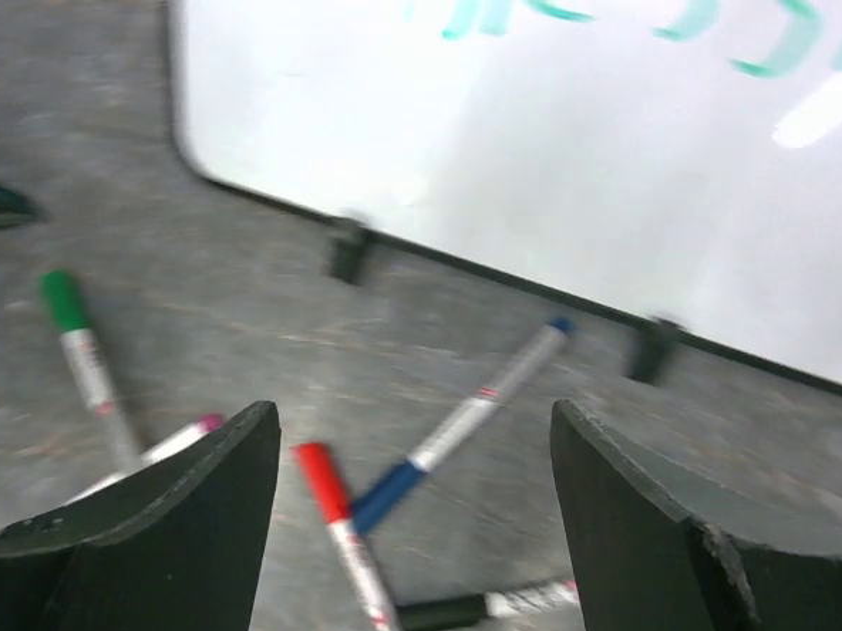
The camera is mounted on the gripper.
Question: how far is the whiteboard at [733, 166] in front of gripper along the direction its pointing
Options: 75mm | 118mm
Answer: 118mm

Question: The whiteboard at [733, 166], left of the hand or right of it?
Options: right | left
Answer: right

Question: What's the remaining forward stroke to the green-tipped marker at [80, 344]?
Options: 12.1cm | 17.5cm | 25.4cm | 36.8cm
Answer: 12.1cm

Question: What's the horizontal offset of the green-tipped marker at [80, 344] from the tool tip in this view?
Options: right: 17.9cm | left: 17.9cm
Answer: left: 17.9cm

